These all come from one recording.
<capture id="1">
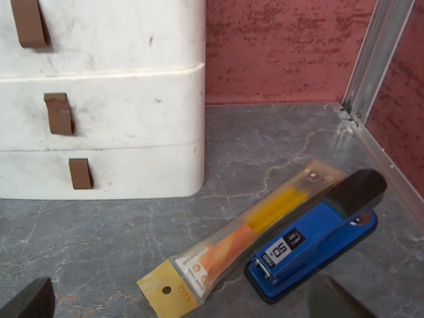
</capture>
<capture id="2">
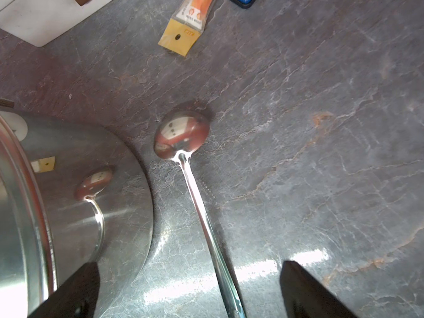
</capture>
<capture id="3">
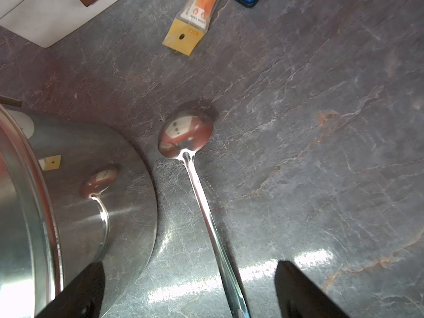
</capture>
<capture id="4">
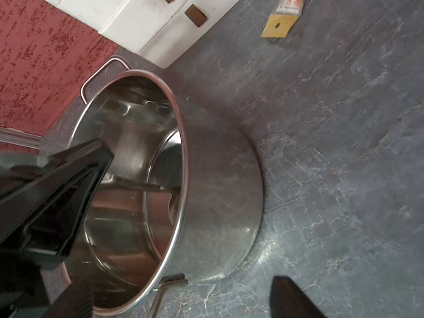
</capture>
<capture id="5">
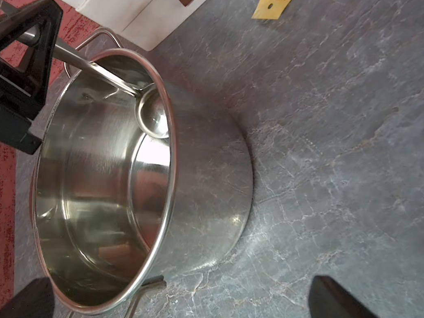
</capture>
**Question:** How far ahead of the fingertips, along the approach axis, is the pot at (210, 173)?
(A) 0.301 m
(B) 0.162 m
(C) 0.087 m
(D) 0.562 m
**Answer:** B

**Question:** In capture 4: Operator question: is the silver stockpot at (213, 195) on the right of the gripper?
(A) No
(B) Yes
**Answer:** B

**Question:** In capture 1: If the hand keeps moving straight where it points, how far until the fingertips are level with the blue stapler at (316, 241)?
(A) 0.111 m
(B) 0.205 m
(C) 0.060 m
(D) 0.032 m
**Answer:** A

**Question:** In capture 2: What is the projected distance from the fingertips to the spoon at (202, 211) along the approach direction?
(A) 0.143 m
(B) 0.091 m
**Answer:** A

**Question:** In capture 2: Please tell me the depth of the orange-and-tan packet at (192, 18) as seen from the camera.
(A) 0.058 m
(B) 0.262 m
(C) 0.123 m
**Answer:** B

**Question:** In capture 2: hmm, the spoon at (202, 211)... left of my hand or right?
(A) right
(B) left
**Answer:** A

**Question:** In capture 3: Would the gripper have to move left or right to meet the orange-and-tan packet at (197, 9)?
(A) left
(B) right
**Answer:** B

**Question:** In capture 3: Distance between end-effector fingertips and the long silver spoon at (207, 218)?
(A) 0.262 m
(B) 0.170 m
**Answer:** B

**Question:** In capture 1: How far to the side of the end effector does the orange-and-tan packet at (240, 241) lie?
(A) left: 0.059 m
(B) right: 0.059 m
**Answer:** B

